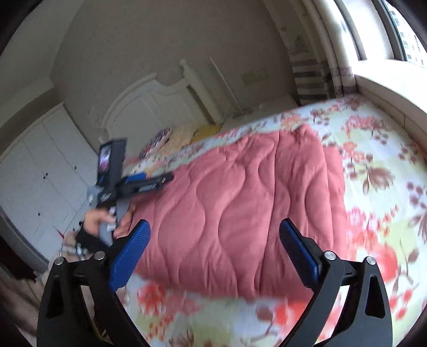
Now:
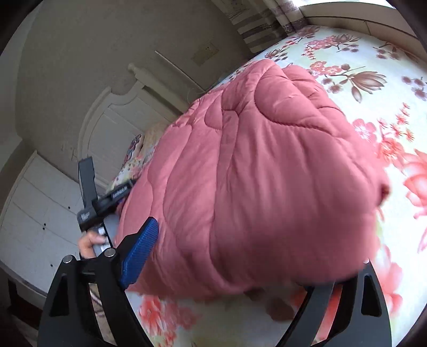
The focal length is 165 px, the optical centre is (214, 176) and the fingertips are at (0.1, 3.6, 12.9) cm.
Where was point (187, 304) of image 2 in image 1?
[193, 297]
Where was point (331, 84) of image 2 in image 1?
[351, 170]
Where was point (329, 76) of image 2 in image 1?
[354, 162]
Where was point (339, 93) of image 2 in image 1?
[353, 181]
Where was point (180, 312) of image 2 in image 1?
[184, 301]
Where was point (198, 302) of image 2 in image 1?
[204, 297]
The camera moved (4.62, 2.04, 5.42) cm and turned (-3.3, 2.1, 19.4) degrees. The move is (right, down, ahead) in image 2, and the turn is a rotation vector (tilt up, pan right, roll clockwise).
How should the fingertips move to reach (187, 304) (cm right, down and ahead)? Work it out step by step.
Match in image 1: (193, 297)
Lens distortion: too large to triangulate
Estimated depth ≈ 12.9 cm
Right of the camera ≈ -2.7 cm
Down from the camera ≈ 13.0 cm
From the fingertips = (right, down, depth) - fingertips = (-2.7, 13.0, 12.9) - (0.1, 3.6, 12.9) = (-2.8, 9.4, 0.0) cm
Between the fingers? no
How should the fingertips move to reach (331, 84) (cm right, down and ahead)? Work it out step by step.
Match in image 1: (351, 170)
Lens distortion: too large to triangulate
Estimated depth ≈ 13.2 cm
Right of the camera ≈ 13.5 cm
Down from the camera ≈ -10.7 cm
From the fingertips = (right, down, depth) - fingertips = (13.5, -10.7, 13.2) - (0.1, 3.6, 12.9) = (13.4, -14.3, 0.3) cm
Between the fingers? no
